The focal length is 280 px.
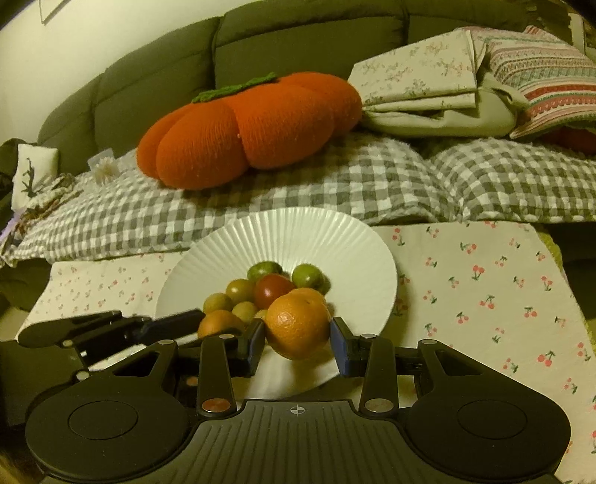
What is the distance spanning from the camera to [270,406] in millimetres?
58

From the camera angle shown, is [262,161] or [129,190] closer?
[262,161]

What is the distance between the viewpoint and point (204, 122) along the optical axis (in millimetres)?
301

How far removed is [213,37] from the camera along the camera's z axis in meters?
0.67

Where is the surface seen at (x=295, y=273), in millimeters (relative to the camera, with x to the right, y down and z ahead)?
(-3, 13, 245)

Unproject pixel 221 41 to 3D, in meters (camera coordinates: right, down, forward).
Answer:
(-0.249, -0.693, 0.664)

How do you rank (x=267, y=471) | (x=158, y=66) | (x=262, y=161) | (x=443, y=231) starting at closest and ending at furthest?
1. (x=267, y=471)
2. (x=443, y=231)
3. (x=262, y=161)
4. (x=158, y=66)

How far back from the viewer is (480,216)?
25.6cm

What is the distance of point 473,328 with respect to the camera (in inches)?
7.54

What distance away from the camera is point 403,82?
0.39 metres

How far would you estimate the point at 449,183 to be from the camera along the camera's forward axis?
0.35 metres

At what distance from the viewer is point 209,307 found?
0.23 m

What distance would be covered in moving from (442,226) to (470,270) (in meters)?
0.06

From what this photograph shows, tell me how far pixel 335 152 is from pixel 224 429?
0.38 m

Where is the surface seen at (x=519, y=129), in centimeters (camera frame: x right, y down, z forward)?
(35.5, -20.8, 30.7)

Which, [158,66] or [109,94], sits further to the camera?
[109,94]

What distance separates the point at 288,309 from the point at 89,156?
1219 mm

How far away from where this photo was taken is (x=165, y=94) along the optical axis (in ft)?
2.37

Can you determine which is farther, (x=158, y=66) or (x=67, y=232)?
(x=158, y=66)

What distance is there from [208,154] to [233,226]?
3.63 inches

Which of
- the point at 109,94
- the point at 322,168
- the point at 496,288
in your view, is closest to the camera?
the point at 496,288

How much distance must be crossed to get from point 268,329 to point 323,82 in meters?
0.35

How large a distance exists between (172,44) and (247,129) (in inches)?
31.51
